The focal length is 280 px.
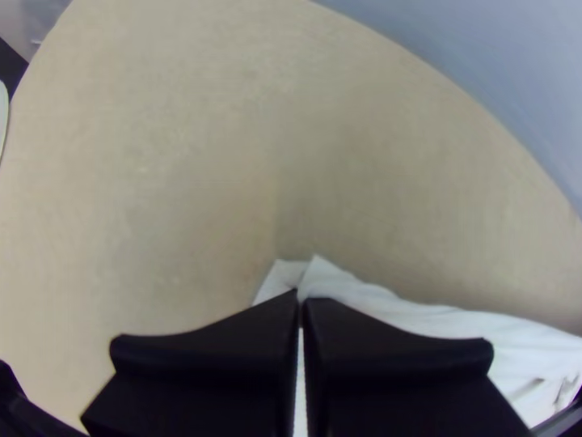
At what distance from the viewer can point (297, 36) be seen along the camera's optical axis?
150 mm

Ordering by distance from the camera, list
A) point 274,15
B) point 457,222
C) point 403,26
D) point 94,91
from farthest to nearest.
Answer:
point 403,26, point 457,222, point 274,15, point 94,91

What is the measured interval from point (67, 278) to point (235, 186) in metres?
0.115

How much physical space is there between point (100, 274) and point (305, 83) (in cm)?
16.0

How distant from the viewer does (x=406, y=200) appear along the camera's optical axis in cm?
16.5

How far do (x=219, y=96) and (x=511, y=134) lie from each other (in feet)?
0.840

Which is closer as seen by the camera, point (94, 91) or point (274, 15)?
point (94, 91)

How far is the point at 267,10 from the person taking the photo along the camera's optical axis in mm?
146

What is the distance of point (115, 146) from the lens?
12.8 centimetres

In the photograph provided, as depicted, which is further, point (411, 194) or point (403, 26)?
point (403, 26)

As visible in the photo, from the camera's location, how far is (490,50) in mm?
223

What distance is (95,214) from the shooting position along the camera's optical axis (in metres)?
0.125

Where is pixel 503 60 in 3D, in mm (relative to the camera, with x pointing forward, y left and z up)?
(224, -257, 196)

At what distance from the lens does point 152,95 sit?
0.132m

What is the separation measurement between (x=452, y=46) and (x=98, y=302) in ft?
1.368

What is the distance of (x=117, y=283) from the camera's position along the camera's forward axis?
0.127 metres

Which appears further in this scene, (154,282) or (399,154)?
(399,154)

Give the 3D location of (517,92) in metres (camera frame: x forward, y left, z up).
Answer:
(0.257, -0.307, 0.175)

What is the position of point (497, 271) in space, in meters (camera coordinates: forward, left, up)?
(0.187, -0.176, -0.045)

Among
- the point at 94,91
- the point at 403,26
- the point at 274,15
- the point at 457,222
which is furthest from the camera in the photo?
the point at 403,26

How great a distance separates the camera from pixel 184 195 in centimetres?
13.7

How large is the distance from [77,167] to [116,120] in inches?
1.40

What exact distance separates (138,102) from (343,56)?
12.9cm
